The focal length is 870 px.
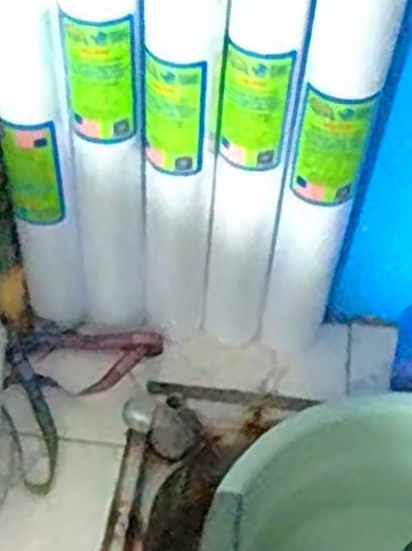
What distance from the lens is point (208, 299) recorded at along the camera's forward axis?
876mm

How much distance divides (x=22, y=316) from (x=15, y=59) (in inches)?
10.79

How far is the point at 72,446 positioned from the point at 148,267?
0.186 meters

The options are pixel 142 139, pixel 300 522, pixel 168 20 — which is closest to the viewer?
pixel 168 20

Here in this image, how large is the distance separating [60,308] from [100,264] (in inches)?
2.88

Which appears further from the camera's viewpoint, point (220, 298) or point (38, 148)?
point (220, 298)

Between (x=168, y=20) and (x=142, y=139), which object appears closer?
(x=168, y=20)

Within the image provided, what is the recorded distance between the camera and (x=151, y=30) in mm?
668

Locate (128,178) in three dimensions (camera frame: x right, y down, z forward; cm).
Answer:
(-6.7, -8.3, 76.3)

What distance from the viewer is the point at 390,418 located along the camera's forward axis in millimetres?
812

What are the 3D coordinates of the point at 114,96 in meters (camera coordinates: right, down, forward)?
(-0.072, -0.139, 0.696)

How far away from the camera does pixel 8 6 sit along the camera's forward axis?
66.5 centimetres

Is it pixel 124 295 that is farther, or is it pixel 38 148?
pixel 124 295

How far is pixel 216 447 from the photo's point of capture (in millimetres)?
831

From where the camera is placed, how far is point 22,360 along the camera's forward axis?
0.845 metres

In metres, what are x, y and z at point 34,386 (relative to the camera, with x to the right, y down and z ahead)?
(-0.166, 0.107, 0.833)

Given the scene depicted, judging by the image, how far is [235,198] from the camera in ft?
2.546

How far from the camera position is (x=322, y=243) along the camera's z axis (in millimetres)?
851

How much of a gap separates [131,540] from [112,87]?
380mm

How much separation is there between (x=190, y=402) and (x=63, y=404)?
12.2cm

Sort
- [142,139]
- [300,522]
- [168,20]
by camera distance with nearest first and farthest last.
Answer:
[168,20] → [142,139] → [300,522]

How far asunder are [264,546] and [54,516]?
0.216 m

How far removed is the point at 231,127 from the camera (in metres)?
0.721
